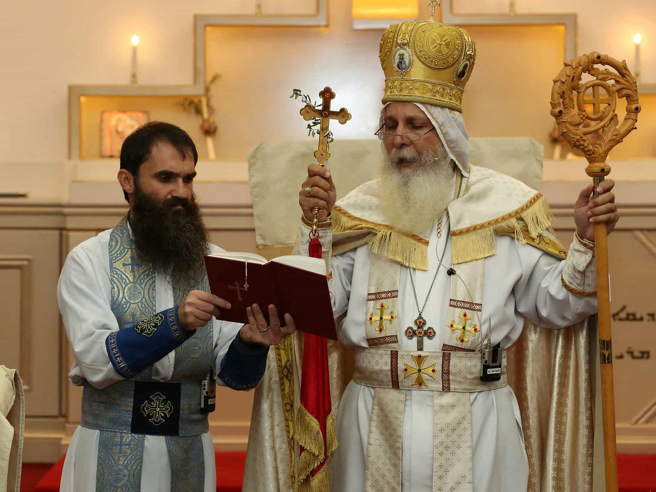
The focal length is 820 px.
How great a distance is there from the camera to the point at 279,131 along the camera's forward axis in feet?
20.8

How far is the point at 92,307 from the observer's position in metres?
2.73

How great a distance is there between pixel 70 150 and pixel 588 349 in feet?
13.6

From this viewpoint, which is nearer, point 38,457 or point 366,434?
point 366,434

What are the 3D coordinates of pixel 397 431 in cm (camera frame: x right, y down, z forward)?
(25, 67, 296)

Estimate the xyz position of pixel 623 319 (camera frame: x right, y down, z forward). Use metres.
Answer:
(1.96, 0.49, 5.45)

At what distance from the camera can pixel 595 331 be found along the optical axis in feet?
10.7

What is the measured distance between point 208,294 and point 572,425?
1646mm

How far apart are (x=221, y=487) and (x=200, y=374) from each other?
200cm

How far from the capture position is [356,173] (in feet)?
15.1

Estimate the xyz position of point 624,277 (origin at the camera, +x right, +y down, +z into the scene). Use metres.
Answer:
(1.97, 0.21, 5.48)

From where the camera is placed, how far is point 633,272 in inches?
216

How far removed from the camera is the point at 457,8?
244 inches

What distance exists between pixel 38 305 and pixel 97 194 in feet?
3.02

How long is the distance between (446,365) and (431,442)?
0.92 ft

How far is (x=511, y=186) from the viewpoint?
3.27 metres

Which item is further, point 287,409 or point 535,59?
point 535,59

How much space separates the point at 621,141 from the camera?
292 cm

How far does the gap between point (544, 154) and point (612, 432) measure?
367 centimetres

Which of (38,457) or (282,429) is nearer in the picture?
(282,429)

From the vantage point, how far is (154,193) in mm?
2936
